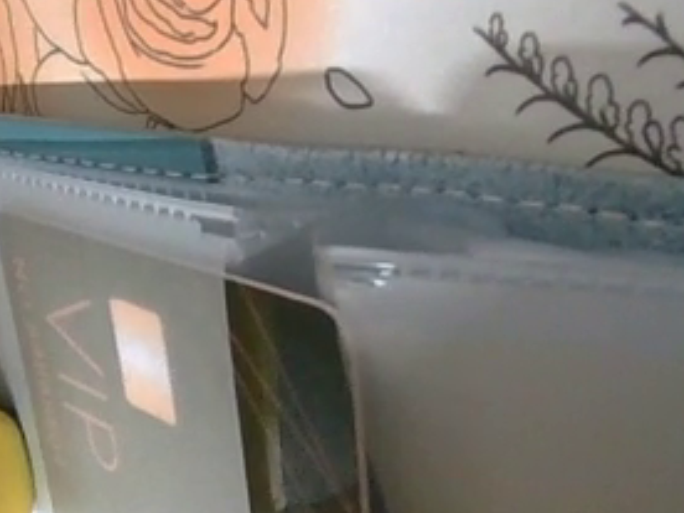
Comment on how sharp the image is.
The image is soft and somewhat blurry, with little fine detail.
Of the two, the spot at pixel (112, 437) and the spot at pixel (308, 353), which is closest to the camera? Reply in plain English.
I'd say the spot at pixel (308, 353).
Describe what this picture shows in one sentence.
A close-up of a teal-edged holder with clear pockets, one containing a greyish card marked VIP, lying near a surface printed with line-drawn flowers and leaves.
Is the teal card holder @ (524, 194) more than 130mm from where the picture was taken?
No
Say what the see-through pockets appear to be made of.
They appear to be made of clear, flexible plastic.
How far is the teal card holder @ (524, 194) from the spot at pixel (551, 415)? Reply in plain English.
About 15mm, straight-line.
